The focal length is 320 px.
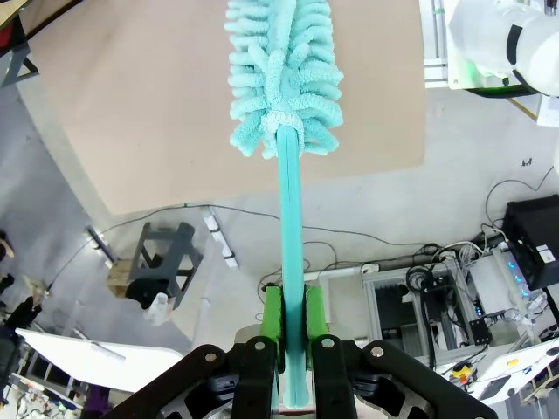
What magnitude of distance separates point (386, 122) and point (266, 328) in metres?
0.406

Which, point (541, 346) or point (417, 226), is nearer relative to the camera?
point (541, 346)

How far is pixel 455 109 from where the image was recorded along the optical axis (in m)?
1.246

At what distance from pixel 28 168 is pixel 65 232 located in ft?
1.924

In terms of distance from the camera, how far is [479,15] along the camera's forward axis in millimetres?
361

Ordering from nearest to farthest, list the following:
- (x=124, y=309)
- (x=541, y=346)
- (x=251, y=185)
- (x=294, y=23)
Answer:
(x=294, y=23) → (x=251, y=185) → (x=541, y=346) → (x=124, y=309)

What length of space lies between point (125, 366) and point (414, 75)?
148.8 cm

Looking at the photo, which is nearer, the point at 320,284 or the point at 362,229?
the point at 362,229

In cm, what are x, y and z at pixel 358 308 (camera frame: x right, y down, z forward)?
(52.6, 66.4, 216.6)

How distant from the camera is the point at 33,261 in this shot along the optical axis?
225.8 centimetres

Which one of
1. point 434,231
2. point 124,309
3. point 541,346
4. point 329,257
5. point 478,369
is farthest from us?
point 124,309

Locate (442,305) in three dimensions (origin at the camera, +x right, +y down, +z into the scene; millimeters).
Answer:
(962, 547, 1728)

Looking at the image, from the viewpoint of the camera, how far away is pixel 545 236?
1314 millimetres

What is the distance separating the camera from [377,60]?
0.385 meters

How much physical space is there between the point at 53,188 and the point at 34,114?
21.38 inches

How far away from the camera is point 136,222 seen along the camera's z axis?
6.054 feet

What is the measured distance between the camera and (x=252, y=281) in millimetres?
2108

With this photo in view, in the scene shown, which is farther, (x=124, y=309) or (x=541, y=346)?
(x=124, y=309)

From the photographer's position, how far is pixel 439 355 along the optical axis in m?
1.318

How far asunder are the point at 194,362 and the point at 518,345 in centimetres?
190.6

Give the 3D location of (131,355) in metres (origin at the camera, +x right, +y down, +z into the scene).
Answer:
(-0.620, 0.566, 1.093)

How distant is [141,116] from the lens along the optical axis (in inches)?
17.72

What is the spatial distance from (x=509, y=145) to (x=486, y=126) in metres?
0.201
